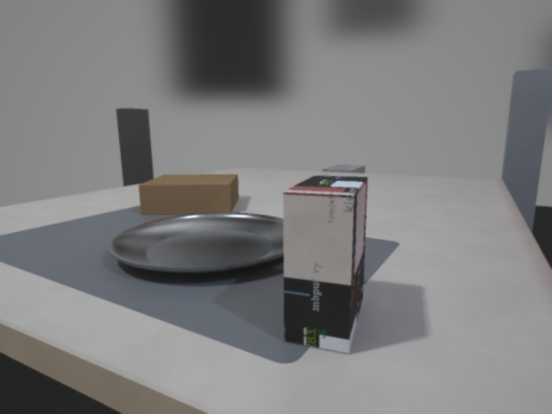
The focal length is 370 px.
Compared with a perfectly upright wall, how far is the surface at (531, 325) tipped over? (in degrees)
90
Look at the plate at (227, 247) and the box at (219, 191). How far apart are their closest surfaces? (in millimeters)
72
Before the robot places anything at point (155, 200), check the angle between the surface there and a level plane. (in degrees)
90
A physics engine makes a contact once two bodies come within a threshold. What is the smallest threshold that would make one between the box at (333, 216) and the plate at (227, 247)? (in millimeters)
50
